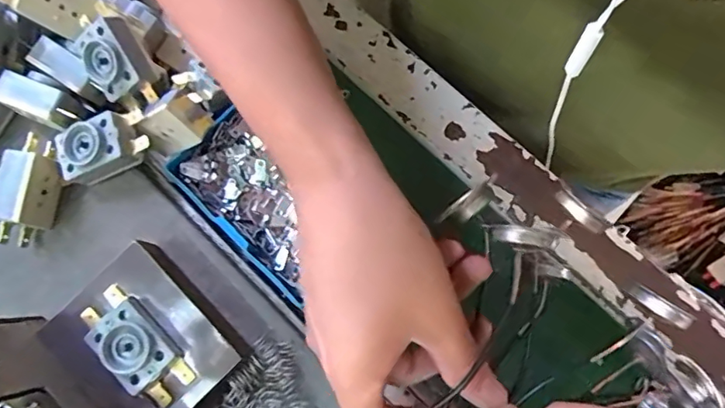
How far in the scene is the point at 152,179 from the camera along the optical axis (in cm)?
28.8

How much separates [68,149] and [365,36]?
187mm

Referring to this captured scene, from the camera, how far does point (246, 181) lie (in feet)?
1.00

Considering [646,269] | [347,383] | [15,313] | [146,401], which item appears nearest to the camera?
[347,383]

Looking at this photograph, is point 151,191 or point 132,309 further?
point 151,191

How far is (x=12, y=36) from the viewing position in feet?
0.93

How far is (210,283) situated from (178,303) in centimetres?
2.8

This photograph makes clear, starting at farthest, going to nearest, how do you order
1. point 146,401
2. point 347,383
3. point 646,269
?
point 646,269 > point 146,401 > point 347,383

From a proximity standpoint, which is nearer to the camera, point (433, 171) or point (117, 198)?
point (117, 198)

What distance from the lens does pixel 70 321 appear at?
0.809ft

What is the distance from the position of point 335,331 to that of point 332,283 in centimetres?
1.9

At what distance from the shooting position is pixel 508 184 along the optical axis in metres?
0.31

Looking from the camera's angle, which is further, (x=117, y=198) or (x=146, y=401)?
(x=117, y=198)

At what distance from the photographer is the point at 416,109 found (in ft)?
1.05

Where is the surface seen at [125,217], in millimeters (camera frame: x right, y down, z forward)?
(-132, 8, 282)

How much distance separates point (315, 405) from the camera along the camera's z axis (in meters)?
0.26

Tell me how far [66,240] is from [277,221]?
0.12 meters

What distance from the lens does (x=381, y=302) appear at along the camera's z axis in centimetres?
19.8

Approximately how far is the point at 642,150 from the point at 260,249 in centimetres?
23.7

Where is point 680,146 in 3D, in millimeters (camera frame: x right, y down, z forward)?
(181, -32, 297)

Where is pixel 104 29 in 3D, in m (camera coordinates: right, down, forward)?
(-0.134, -0.090, 0.264)

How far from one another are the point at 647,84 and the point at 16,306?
35.4cm

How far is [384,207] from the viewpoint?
7.92 inches
